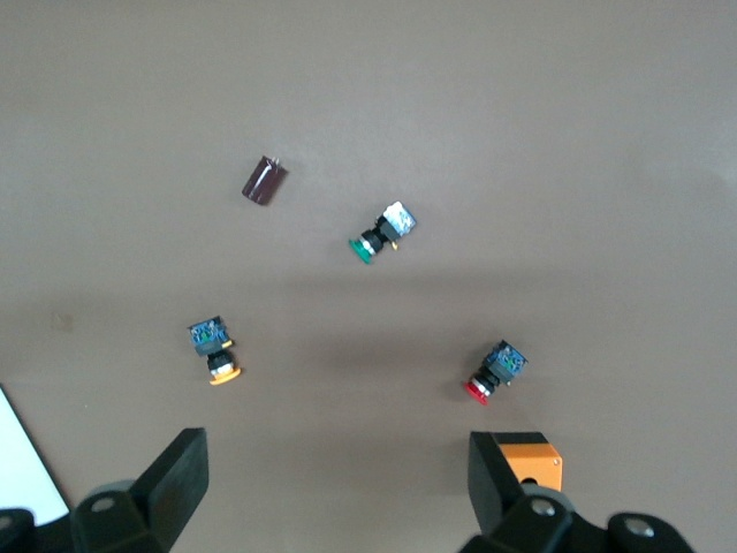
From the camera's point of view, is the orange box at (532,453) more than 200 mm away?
yep
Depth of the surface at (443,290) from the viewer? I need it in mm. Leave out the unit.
550
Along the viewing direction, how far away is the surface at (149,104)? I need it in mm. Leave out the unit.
521
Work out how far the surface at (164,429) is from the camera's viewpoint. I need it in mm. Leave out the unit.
584
